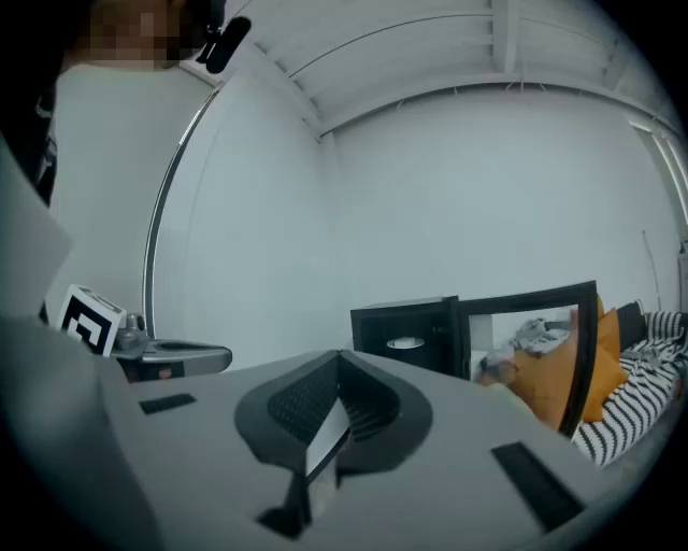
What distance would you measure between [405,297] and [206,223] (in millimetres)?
1136

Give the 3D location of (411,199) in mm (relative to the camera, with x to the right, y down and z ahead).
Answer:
(482, -526, 1054)

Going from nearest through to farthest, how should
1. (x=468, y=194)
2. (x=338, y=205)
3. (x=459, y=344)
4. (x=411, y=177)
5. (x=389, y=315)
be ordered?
(x=459, y=344) < (x=389, y=315) < (x=468, y=194) < (x=411, y=177) < (x=338, y=205)

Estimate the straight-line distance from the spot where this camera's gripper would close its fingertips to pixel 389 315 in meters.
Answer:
0.499

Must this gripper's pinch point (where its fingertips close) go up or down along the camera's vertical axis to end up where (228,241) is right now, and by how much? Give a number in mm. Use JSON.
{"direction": "up", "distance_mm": 185}

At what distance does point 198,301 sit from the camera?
0.451 metres

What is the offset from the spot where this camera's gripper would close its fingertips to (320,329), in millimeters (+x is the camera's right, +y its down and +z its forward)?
(-138, 308, 895)

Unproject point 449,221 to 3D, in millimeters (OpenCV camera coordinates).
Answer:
(696, -342, 929)

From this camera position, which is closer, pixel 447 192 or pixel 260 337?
pixel 260 337

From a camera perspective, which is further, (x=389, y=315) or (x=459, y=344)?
(x=389, y=315)

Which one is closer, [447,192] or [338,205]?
[447,192]

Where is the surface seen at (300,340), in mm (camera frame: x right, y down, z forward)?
(-235, 367, 836)

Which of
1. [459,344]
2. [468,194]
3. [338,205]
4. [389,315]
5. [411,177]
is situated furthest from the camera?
[338,205]

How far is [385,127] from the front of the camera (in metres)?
1.179

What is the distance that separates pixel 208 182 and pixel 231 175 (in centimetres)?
13.6

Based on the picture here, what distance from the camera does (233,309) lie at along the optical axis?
0.566 meters

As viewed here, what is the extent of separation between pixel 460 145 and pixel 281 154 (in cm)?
132.8

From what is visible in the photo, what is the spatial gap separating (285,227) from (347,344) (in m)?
0.926

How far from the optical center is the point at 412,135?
1063 millimetres

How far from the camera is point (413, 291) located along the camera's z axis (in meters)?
1.011

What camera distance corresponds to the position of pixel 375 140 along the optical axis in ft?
3.974

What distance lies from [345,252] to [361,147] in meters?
0.998

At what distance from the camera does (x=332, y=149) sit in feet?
4.477

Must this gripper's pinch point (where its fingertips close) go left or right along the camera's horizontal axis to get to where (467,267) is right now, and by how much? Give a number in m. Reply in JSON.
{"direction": "right", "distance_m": 0.773}

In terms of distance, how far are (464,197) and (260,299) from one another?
135.9cm

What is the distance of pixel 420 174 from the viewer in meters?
1.027

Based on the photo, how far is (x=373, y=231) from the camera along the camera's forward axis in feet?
3.818
